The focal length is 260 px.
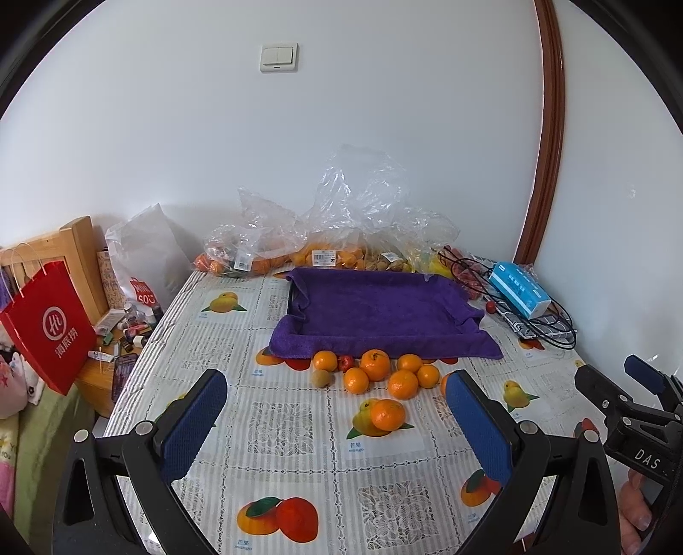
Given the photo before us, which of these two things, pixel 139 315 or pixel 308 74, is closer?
pixel 308 74

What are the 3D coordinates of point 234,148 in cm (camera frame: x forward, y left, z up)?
(54.1, 25.5, 36.7)

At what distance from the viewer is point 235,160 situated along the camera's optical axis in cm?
56.0

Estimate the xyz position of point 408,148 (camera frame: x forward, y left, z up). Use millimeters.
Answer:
(570, -179, 371)

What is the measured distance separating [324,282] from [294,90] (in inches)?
18.40

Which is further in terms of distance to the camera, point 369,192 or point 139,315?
point 139,315

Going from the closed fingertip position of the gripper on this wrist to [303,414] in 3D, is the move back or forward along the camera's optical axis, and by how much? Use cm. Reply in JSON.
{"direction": "forward", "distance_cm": 17.2}

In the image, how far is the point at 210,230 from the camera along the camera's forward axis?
2.153 ft

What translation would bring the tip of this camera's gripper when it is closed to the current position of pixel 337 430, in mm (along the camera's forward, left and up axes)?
(153, -1, -126)

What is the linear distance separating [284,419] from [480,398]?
0.264m

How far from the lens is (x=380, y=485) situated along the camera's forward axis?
22.7cm

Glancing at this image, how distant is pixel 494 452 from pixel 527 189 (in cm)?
87.6

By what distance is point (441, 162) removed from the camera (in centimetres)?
58.9

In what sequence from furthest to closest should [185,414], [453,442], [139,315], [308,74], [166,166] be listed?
[139,315] → [166,166] → [308,74] → [453,442] → [185,414]

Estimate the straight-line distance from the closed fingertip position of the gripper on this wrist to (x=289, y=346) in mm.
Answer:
248

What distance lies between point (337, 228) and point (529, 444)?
0.428 meters

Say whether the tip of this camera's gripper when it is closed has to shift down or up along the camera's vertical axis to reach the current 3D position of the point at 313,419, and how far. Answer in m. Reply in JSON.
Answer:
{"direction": "down", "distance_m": 0.116}

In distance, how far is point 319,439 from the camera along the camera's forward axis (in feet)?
0.891

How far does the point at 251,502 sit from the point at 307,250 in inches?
20.09

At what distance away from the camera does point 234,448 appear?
24.8 cm

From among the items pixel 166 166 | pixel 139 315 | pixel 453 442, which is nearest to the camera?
pixel 453 442

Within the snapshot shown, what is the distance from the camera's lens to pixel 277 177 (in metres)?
0.597

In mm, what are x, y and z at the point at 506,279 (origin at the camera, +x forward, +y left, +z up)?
(534, -407, 39)

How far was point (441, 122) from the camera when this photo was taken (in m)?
0.527

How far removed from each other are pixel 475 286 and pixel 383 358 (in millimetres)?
353

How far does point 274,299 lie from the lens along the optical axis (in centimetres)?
49.6
